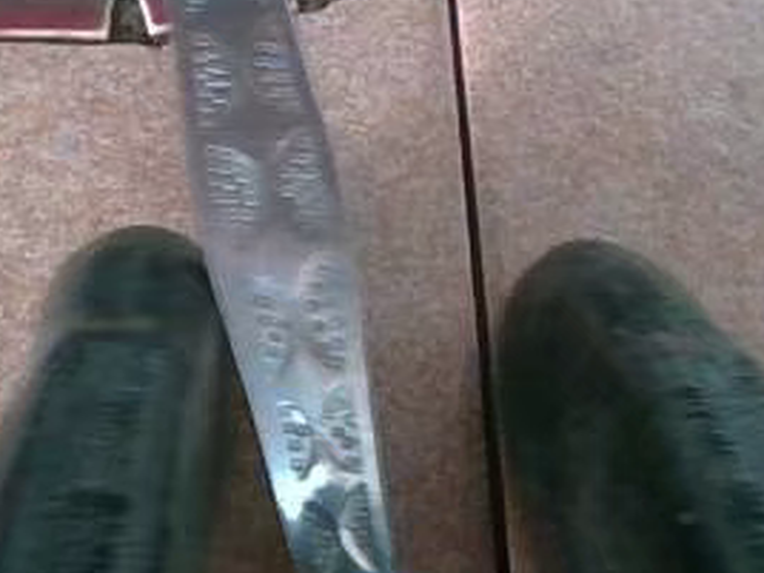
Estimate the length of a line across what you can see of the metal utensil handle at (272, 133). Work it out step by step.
True size ≈ 1.2 cm
Edge pixels: (189, 151), (323, 123)
Size in the image = sqrt((323 - 189)^2 + (151 - 123)^2) = 137 px
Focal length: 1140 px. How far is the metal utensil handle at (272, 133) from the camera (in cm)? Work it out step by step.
Distance = focal length * true size / size in the image = 1140 * 1.2 / 137 = 10.0 cm
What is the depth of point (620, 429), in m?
0.078
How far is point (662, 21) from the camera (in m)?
0.130
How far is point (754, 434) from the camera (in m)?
0.069
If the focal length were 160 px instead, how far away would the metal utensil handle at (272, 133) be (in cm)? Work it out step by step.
Distance = focal length * true size / size in the image = 160 * 1.2 / 137 = 1.4 cm
